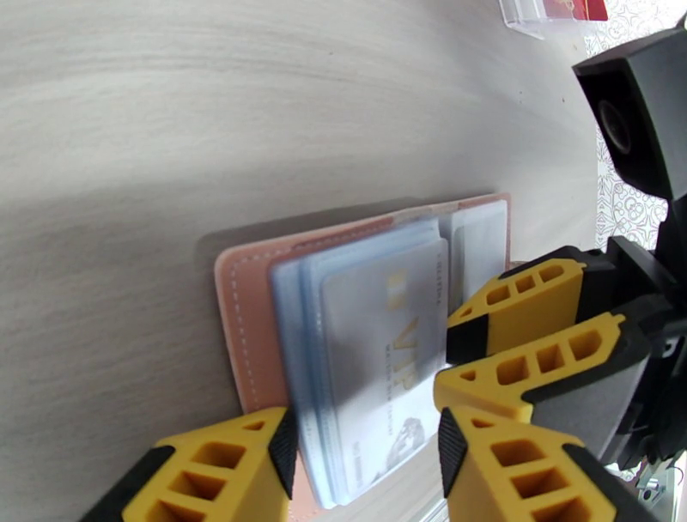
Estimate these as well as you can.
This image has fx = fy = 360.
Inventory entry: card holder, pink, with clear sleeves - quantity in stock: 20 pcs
Figure out the depth difference between the spot at pixel [485, 174] and the closer open pink card holder @ [249, 292]
[millimetres] Roughly is fine. Spell it out.
Ninety-three millimetres.
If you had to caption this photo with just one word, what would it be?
Cardholder
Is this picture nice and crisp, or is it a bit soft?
It's a bit soft, with fine details such as the small print on the card looking blurry.
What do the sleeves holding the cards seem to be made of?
They seem to be made of clear, flexible plastic.
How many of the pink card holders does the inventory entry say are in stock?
The entry says 20 pcs are in stock.
